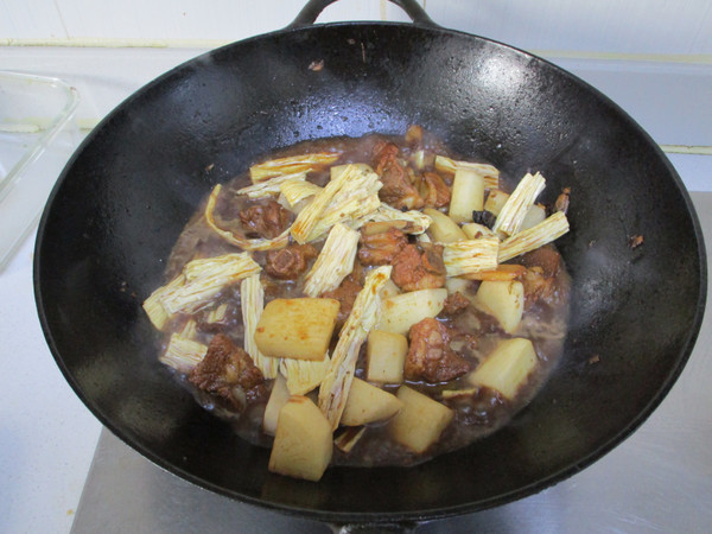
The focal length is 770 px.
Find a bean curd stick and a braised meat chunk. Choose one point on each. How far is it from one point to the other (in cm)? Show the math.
Bean curd stick: pixel (351, 345), depth ≈ 41.7 cm
Braised meat chunk: pixel (228, 373), depth ≈ 41.3 cm
Offset across the image ≈ 6.7 cm
Depth offset = 41.7 − 41.3 = 0.4 cm
Distance = √(offset across the image² + depth offset²) = √(6.7² + 0.4²) = 6.7 cm
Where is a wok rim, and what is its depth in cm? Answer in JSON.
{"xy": [380, 515], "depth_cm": 32.7}
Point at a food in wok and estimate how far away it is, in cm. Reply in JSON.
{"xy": [364, 300], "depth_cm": 43.1}
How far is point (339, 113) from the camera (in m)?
0.537
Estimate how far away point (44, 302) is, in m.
0.382
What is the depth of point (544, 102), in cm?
48.6
